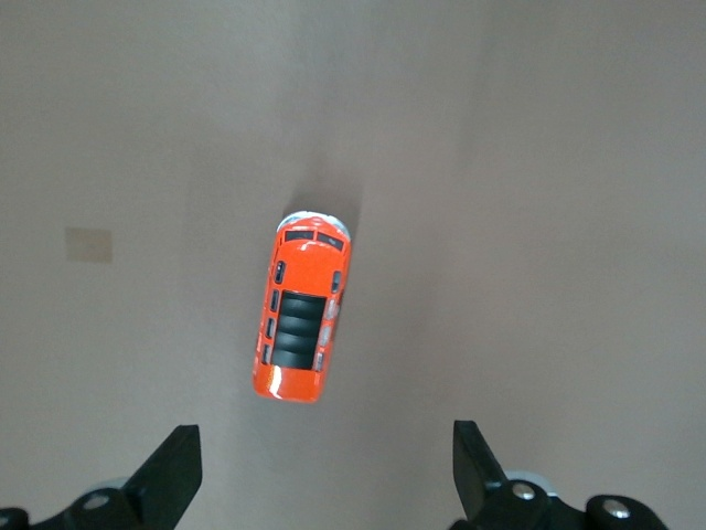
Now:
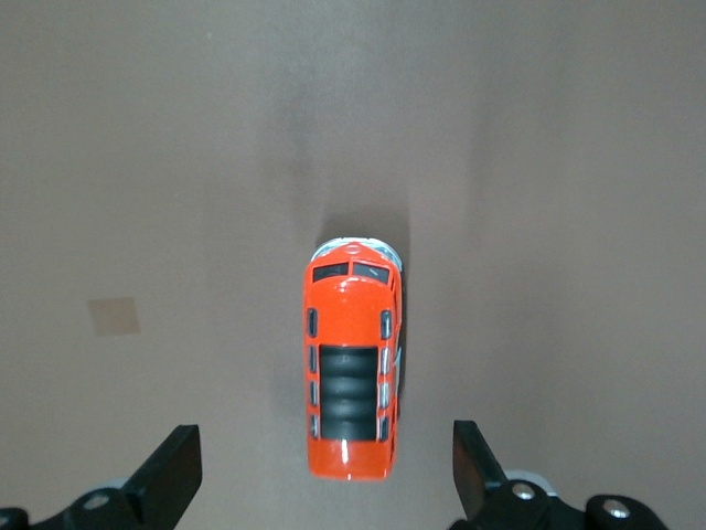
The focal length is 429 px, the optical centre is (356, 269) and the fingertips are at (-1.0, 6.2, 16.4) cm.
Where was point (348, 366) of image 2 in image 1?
[301, 309]
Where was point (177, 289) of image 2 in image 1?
[154, 230]
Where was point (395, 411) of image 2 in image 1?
[330, 348]
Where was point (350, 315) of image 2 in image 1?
[310, 270]
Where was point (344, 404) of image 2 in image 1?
[292, 339]
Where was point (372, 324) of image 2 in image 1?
[325, 279]
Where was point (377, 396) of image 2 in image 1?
[319, 336]
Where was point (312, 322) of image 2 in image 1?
[280, 272]
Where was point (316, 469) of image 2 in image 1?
[259, 389]
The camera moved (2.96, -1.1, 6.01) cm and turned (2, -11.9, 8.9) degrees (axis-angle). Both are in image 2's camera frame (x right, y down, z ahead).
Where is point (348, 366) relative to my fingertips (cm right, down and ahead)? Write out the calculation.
Same point in image 1: (301, 309)
Lens distortion: small
Without the rotation = (301, 309) rotated by (-2, 11.9, -8.9) degrees = (398, 325)
Parallax in x = 398 - 348 = 50 px
Pixels from centre = 398 - 356 = 42 px
Depth = (focal length × move right - pixels from centre × move ahead) / parallax = (429 × 2.96 - 42 × 6.01) / 50 = (1269.84 - 252.42) / 50 = 1017.42 / 50 = 20.3 cm
Right of the camera = (x - centre x) × depth / focal length = (348 - 356) × 20.3 / 429 = -0.4 cm
Down from the camera = (y - centre y) × depth / focal length = (366 - 269) × 20.3 / 429 = 4.6 cm
From the fingertips = (right, down, depth) - fingertips = (-0.4, 4.6, 20.3) - (-1.0, 6.2, 16.4) = (0.6, -1.6, 3.9) cm
Between the fingers? no
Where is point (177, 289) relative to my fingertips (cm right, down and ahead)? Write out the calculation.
Same point in image 1: (154, 230)
Lens distortion: small
Without the rotation = (154, 230) rotated by (-2, 11.9, -8.9) degrees = (252, 270)
Parallax in x = 252 - 177 = 75 px
Pixels from centre = 252 - 356 = -104 px
Depth = (focal length × move right - pixels from centre × move ahead) / parallax = (429 × 2.96 - (-104) × 6.01) / 75 = (1269.84 - (-625.04)) / 75 = 1894.88 / 75 = 25.3 cm
Right of the camera = (x - centre x) × depth / focal length = (177 - 356) × 25.3 / 429 = -10.6 cm
Down from the camera = (y - centre y) × depth / focal length = (289 - 269) × 25.3 / 429 = 1.2 cm
From the fingertips = (right, down, depth) - fingertips = (-10.6, 1.2, 25.3) - (-1.0, 6.2, 16.4) = (-9.6, -5.0, 8.9) cm
Between the fingers? no
